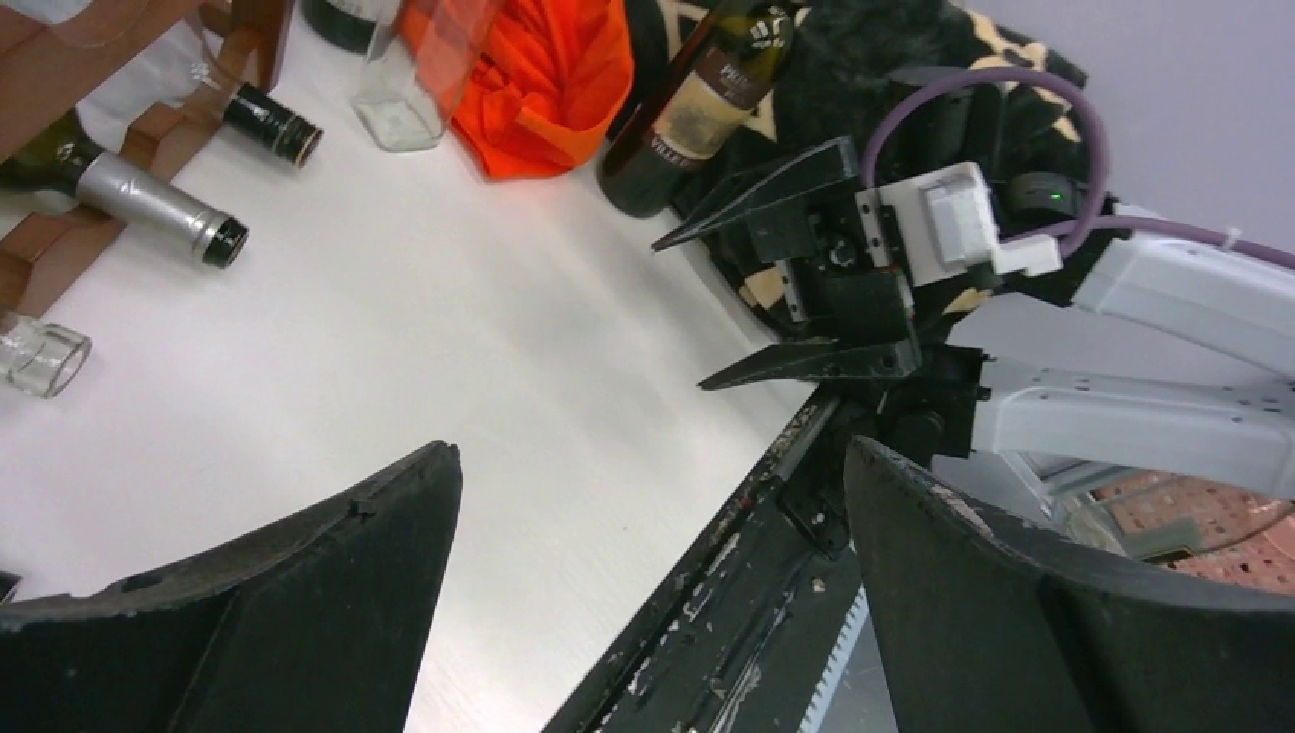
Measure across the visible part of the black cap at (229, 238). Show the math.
Actual size: about 2.5 cm
Endpoints: (213, 265), (239, 223)
Apparent size = sqrt((239 - 213)^2 + (265 - 223)^2) = 49 px
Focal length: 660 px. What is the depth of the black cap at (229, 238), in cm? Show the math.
Distance from the camera = focal length * actual size / apparent size = 660 * 2.5 / 49 = 33.7 cm
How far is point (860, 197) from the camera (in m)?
0.367
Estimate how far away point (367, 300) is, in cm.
41.4
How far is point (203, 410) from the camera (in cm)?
33.2
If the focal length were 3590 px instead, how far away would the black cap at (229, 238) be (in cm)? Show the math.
Distance from the camera = focal length * actual size / apparent size = 3590 * 2.5 / 49 = 183.2 cm
